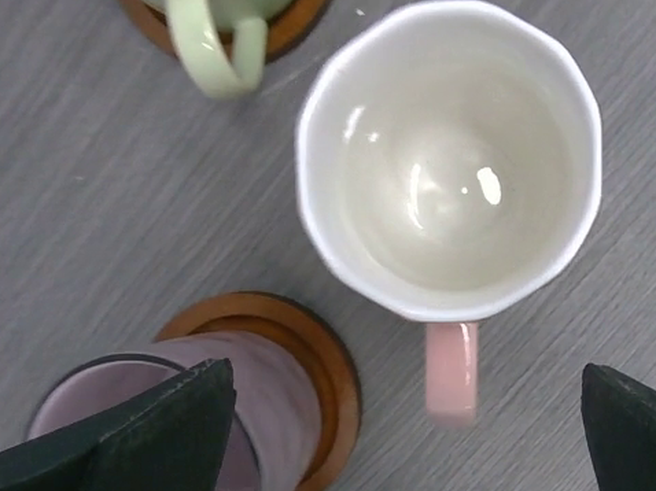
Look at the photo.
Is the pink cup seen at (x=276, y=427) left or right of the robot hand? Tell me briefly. The pink cup seen at (x=276, y=427)? left.
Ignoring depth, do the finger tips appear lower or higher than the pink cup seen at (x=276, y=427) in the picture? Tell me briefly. In the picture, the finger tips appear higher than the pink cup seen at (x=276, y=427).
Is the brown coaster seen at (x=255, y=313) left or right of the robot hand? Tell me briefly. The brown coaster seen at (x=255, y=313)? left.
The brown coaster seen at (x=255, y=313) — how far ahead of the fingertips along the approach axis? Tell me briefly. 93 millimeters in the pointing direction.
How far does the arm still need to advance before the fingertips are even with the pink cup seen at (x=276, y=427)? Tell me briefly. 22 millimeters forward.
